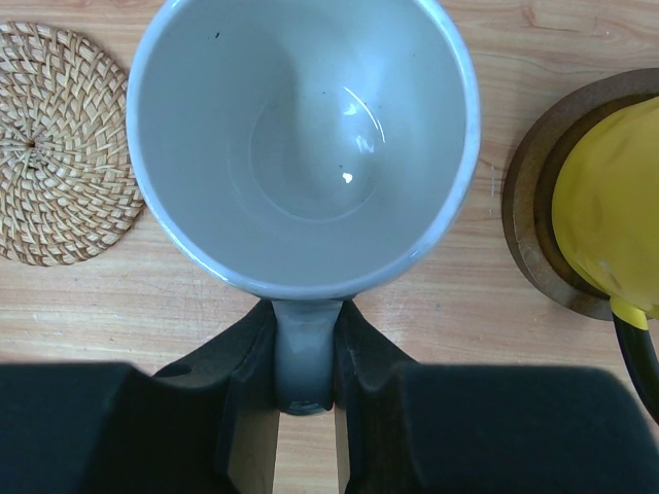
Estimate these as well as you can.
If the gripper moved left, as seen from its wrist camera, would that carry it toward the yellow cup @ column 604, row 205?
no
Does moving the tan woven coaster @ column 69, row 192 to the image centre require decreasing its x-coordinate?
no
